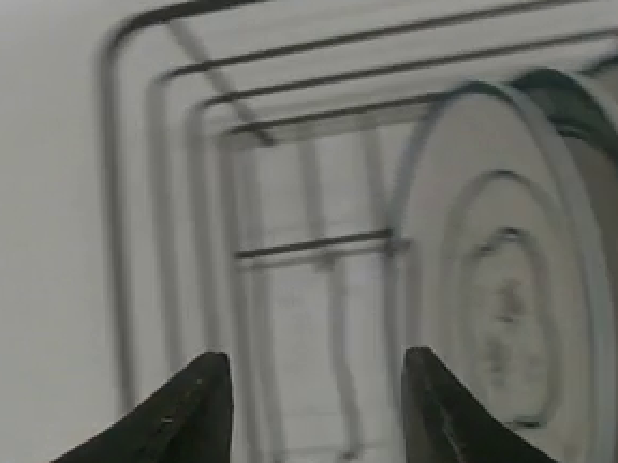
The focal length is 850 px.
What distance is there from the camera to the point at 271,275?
1.369 ft

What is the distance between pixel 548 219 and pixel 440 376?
0.149m

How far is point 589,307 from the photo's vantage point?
227mm

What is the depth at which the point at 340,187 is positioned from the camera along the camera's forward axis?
419 mm

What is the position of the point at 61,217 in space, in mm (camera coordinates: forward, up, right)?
(446, 7, -128)

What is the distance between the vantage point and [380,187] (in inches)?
16.33

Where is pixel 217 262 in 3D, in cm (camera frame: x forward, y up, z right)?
(42.5, -1.6, -4.5)

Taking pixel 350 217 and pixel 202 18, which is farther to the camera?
pixel 202 18

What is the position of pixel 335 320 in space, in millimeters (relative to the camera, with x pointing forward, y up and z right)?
(406, -43, 13)

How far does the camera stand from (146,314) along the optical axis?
428 millimetres

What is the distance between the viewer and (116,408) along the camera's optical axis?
421 mm

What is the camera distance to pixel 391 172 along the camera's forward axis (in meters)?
0.415

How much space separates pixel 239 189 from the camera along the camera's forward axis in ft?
1.409

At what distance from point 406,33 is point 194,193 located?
134 millimetres

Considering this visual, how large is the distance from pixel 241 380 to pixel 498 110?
19.9 centimetres

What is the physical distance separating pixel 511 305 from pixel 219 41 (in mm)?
229

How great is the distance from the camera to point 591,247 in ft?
0.749

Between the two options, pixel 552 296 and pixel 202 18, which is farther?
pixel 202 18

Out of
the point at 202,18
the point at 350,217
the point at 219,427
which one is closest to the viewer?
the point at 219,427

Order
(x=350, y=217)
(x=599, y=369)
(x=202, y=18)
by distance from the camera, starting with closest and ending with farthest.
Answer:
1. (x=599, y=369)
2. (x=350, y=217)
3. (x=202, y=18)

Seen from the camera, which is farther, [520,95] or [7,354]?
[7,354]

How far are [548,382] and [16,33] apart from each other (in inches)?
13.73
